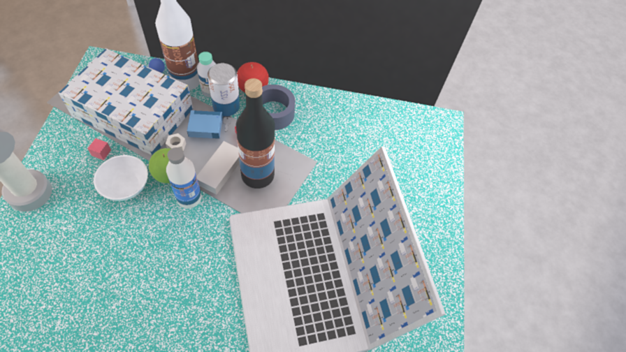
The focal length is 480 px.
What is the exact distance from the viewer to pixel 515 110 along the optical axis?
8.043 ft

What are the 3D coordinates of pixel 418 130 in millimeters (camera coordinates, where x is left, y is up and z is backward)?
(-265, 115, -1193)

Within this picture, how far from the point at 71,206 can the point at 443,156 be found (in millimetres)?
852

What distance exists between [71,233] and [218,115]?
40.9cm

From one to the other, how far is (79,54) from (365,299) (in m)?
2.16

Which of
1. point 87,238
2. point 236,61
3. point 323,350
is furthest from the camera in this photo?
point 236,61

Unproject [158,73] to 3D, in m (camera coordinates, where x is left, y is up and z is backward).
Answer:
(0.361, 0.239, -1.109)

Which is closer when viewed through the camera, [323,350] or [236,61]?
[323,350]

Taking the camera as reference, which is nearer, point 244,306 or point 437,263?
point 244,306

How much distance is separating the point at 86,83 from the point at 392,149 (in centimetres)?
72.4

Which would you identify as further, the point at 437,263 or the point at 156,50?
the point at 156,50

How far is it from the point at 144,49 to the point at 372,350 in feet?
6.90

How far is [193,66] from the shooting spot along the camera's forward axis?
114.8cm

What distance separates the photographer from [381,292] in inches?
34.67

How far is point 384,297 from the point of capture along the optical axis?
34.38 inches

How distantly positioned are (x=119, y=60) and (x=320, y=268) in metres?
0.68

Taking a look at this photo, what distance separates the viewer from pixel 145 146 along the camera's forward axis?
106.9 centimetres

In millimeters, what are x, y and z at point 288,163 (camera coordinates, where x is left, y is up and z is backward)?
(56, 29, -1110)

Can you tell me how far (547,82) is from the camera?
8.440 ft

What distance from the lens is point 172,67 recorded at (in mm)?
1131

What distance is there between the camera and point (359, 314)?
929 millimetres

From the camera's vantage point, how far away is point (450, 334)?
36.80 inches

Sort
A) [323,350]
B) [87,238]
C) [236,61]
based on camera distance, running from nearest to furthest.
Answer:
1. [323,350]
2. [87,238]
3. [236,61]
